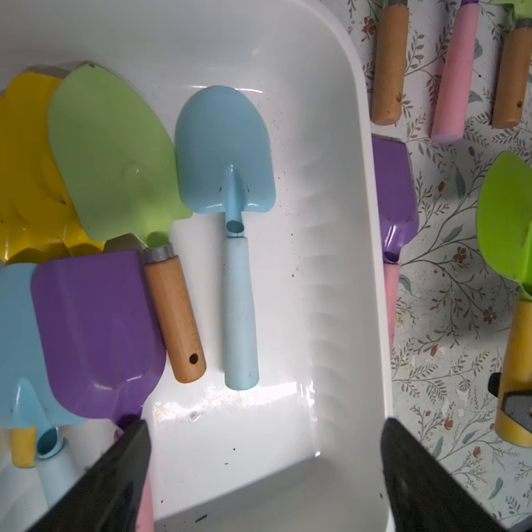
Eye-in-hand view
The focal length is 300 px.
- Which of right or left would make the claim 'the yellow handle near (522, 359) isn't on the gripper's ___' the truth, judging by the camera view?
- Left.
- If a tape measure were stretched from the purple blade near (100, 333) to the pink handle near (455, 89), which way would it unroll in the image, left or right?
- Right.
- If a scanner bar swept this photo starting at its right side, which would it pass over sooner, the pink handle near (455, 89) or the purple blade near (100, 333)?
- The pink handle.
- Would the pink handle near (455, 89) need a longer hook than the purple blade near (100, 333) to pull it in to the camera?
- Yes.
